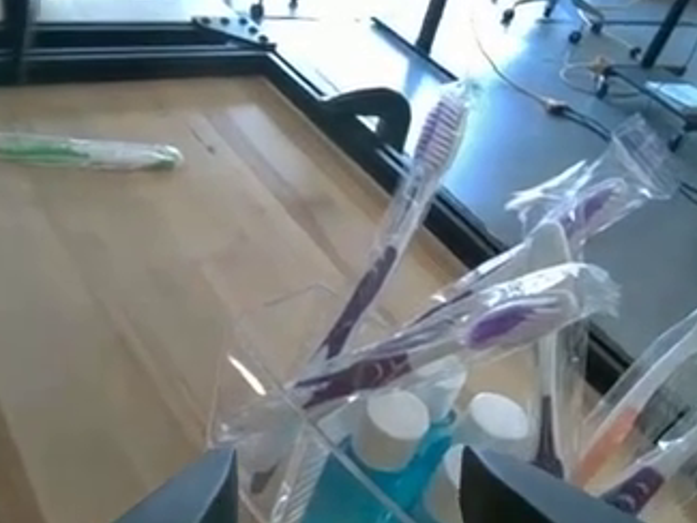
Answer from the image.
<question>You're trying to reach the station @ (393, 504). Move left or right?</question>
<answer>right</answer>
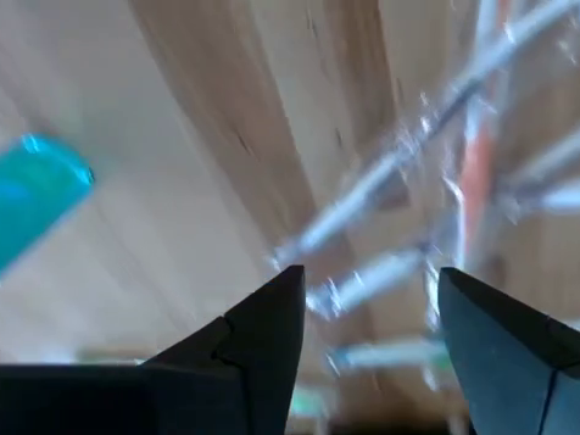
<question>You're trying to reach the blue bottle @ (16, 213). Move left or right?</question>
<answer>left</answer>
